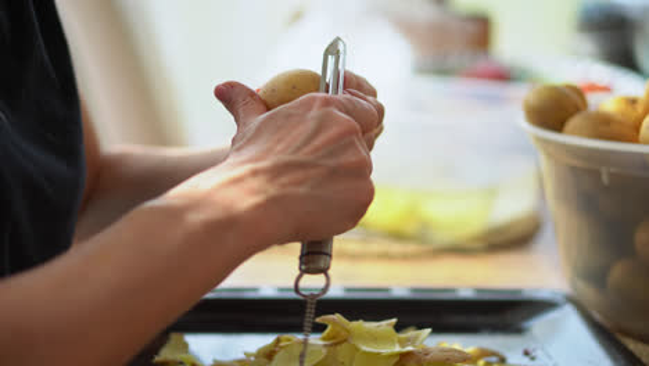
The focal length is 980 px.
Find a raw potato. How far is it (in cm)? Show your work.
Location: (601, 126)
Opposite edges: (566, 122), (637, 133)
Size in pixels = √((637 − 566)² + (133 − 122)²) = 72 px
Real size ≈ 5.3 cm
Distance from the camera = focal length × real size / size in pixels = 980 × 5.3 / 72 = 72.1 cm
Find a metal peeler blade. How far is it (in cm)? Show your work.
Location: (333, 67)
Opposite edges: (330, 93), (337, 38)
Size in pixels = √((337 − 330)² + (93 − 38)²) = 55 px
Real size ≈ 3.6 cm
Distance from the camera = focal length × real size / size in pixels = 980 × 3.6 / 55 = 64.1 cm
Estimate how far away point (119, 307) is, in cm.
53.1
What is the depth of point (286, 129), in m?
0.588
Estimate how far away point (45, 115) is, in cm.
78.3
